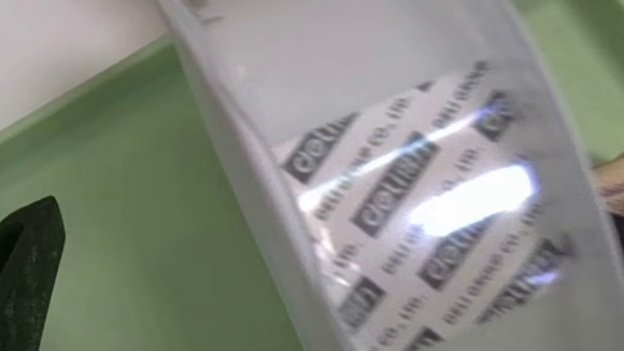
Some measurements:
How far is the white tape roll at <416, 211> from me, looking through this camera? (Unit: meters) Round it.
~0.08 meters.
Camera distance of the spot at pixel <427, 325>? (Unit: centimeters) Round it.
~9 centimeters.
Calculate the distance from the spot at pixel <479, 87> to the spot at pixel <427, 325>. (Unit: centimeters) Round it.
~3 centimeters.
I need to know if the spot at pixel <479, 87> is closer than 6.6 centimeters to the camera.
No.
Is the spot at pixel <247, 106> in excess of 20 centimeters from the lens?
No.
